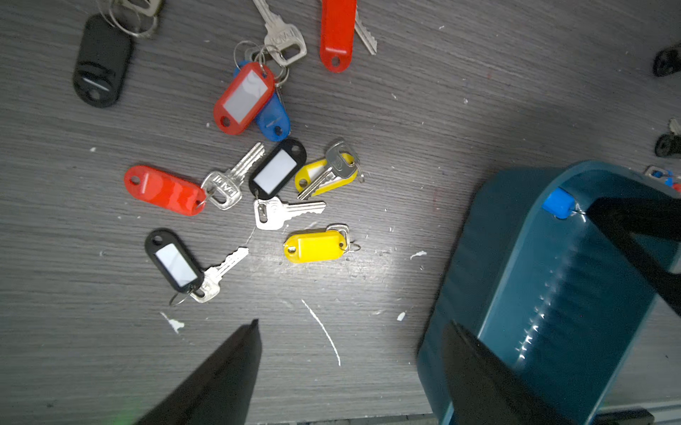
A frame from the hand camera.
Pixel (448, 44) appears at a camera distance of 0.18 m.
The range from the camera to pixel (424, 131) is 0.19 m.
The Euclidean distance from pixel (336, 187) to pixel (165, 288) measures 0.15 m.
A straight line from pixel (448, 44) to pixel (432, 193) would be 0.11 m long.
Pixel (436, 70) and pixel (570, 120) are 0.14 m apart.
